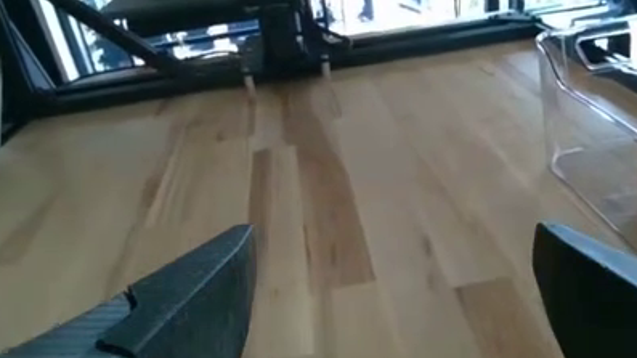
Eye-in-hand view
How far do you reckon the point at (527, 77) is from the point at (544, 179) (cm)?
23.9 centimeters
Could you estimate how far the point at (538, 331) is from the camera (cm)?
28.1 centimeters
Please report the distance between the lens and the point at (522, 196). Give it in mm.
395 millimeters
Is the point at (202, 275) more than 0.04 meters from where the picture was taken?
yes
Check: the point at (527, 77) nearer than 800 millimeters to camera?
yes
